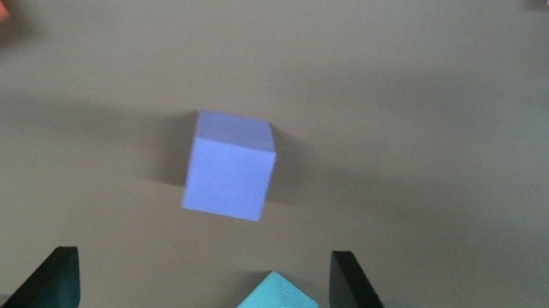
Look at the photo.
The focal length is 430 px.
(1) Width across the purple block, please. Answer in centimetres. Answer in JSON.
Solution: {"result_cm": 6.1}
